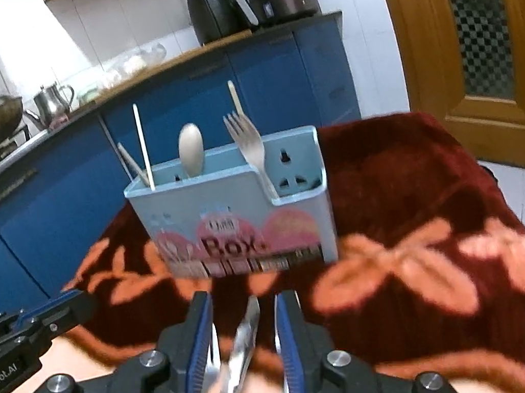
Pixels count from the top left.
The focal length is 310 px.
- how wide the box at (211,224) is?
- 129 millimeters
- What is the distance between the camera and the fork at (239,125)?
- 283 millimeters
